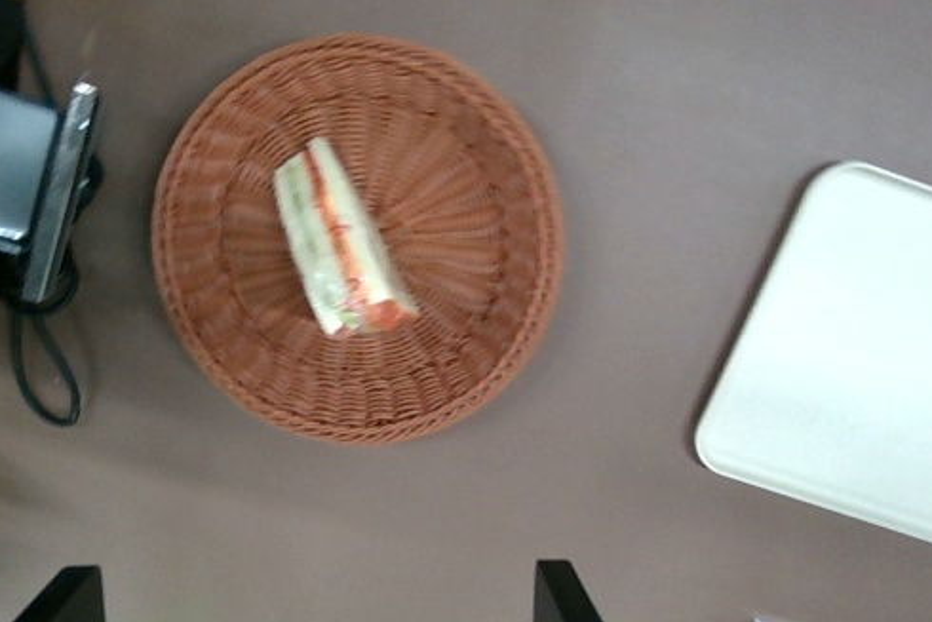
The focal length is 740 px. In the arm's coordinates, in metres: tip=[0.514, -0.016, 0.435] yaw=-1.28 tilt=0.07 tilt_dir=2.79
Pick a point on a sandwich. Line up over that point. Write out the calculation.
Sandwich: pixel (339, 240)
Spot straight below the gripper: (421, 276)
Error right in the image ≈ -0.051 m
Error up in the image ≈ 0.037 m
Image right, in the arm's axes = (cos(yaw), sin(yaw)) = (cos(-1.28), sin(-1.28)) = (0.287, -0.958)
Image up, in the arm's axes = (-sin(yaw), cos(yaw)) = (0.958, 0.287)
Move = error right * image right + error up * image up = -0.051 * (0.287, -0.958) + 0.037 * (0.958, 0.287) = (0.021, 0.059) m
Target = tip + move = (0.514, -0.016) + (0.021, 0.059) = (0.535, 0.043) m
Distance to move = sqrt(0.021^2 + 0.059^2) = 0.063 m
Lined up before moving (within 0.02 m)? 0.063 >= 0.02, so no
